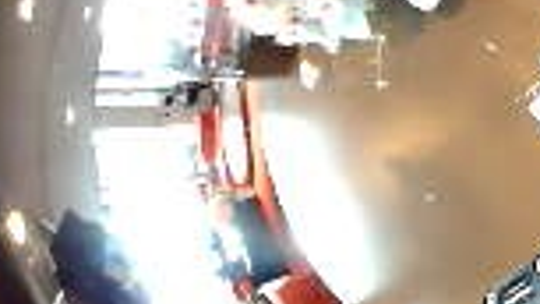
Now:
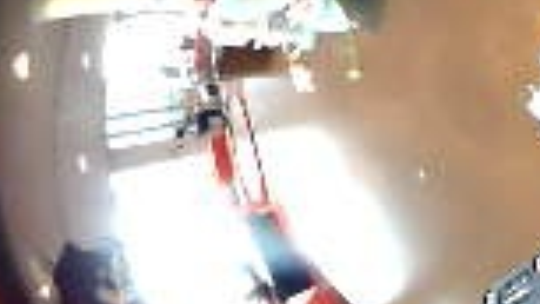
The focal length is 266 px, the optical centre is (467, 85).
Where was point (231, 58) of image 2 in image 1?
[258, 60]
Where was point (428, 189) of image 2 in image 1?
[431, 208]
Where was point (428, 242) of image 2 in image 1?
[423, 249]
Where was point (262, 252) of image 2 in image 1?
[243, 235]
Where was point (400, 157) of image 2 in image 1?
[410, 180]
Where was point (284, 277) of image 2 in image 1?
[262, 262]
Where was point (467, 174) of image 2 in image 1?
[464, 203]
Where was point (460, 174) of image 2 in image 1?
[459, 202]
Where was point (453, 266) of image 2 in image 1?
[441, 271]
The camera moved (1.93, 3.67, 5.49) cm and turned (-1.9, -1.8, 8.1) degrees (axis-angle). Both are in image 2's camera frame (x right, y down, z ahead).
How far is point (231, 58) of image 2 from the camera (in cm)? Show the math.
In image 1: (258, 60)
Lens distortion: too large to triangulate
Depth by eye ≈ 31.4 cm
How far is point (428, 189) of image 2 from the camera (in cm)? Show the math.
In image 1: (431, 208)
Lens distortion: too large to triangulate
Depth by eye ≈ 20.0 cm
